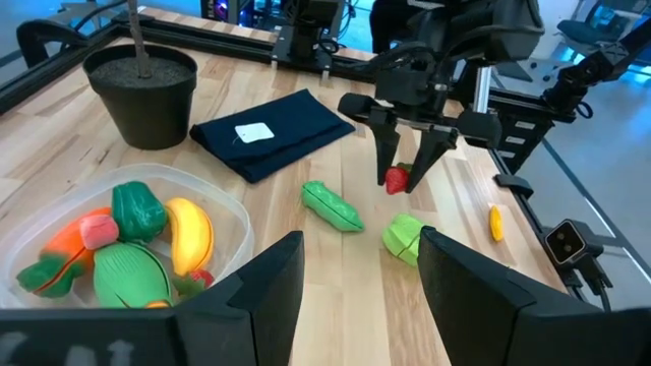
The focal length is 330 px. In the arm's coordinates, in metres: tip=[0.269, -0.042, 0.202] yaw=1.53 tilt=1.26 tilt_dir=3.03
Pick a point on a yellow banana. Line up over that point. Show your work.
Yellow banana: pixel (495, 218)
Going straight down, the gripper lands: below the image
Offset right in the image ~ 0.261 m
Offset up in the image ~ 0.251 m
Image right, in the arm's axes = (cos(yaw), sin(yaw)) = (cos(1.53), sin(1.53)) = (0.041, 0.999)
Image up, in the arm's axes = (-sin(yaw), cos(yaw)) = (-0.999, 0.041)
Move = offset right * image right + offset up * image up = 0.261 * (0.041, 0.999) + 0.251 * (-0.999, 0.041) = (-0.240, 0.271) m
Target = tip + move = (0.269, -0.042) + (-0.240, 0.271) = (0.029, 0.229) m
Distance to move = sqrt((-0.240)**2 + 0.271**2) = 0.362 m
Lined up before moving (within 0.02 m)? 0.362 >= 0.02, so no
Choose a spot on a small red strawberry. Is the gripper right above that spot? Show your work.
Small red strawberry: pixel (397, 177)
Going straight down, the gripper lands: below the image
Offset right in the image ~ 0.099 m
Offset up in the image ~ 0.235 m
Image right, in the arm's axes = (cos(yaw), sin(yaw)) = (cos(1.53), sin(1.53)) = (0.041, 0.999)
Image up, in the arm's axes = (-sin(yaw), cos(yaw)) = (-0.999, 0.041)
Move = offset right * image right + offset up * image up = 0.099 * (0.041, 0.999) + 0.235 * (-0.999, 0.041) = (-0.231, 0.109) m
Target = tip + move = (0.269, -0.042) + (-0.231, 0.109) = (0.038, 0.067) m
Distance to move = sqrt((-0.231)**2 + 0.109**2) = 0.255 m
Lined up (within 0.02 m)? 0.255 >= 0.02, so no
